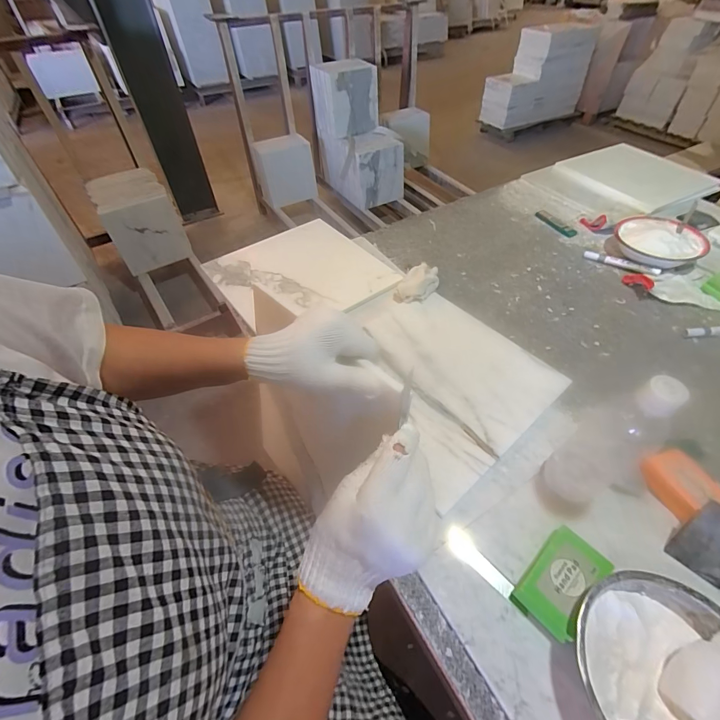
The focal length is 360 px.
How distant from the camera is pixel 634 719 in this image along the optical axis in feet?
1.016

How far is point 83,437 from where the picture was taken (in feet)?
0.736

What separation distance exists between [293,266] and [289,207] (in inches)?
64.39

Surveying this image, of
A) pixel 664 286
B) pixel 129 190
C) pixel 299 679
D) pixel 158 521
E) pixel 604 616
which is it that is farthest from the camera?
pixel 129 190

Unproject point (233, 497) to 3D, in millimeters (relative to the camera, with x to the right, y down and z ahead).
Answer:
(-160, 174, 458)

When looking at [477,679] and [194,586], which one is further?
[477,679]

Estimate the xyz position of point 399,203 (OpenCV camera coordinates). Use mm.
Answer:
(237, -932, 2164)

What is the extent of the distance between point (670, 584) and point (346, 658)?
38.4cm

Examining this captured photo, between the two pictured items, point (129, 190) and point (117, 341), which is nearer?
point (117, 341)

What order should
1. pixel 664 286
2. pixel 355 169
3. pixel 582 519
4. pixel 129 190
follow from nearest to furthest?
pixel 582 519, pixel 664 286, pixel 129 190, pixel 355 169

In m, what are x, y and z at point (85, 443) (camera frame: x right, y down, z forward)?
(-0.169, 0.051, 0.222)

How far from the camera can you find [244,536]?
415mm

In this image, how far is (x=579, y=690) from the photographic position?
34.0cm

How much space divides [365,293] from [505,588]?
50.6 centimetres

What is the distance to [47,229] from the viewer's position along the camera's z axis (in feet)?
3.806

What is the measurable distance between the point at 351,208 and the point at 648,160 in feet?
4.910

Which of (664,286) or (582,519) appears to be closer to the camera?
(582,519)

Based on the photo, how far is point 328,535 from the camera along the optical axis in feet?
0.894

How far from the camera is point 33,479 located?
7.25 inches

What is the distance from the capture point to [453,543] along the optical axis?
1.396 ft

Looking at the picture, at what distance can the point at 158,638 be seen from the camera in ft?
0.646

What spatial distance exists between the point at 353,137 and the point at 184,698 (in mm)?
2318

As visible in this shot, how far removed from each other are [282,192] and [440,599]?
7.369ft
